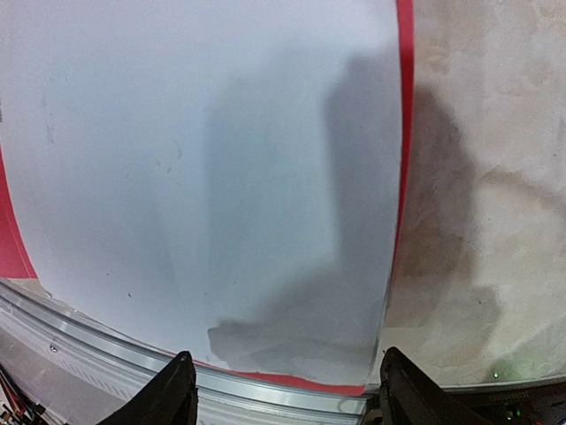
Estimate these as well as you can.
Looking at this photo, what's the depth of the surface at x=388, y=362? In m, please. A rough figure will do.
Roughly 0.09m.

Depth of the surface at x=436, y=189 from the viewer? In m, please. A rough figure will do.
Around 0.10m.

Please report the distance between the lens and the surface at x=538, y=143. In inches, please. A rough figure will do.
3in from the camera.

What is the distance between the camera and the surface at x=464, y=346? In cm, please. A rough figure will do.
It's about 13cm away.

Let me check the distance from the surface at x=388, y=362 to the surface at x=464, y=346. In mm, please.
Close to 73mm.

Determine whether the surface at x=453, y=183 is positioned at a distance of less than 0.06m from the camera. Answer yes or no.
No

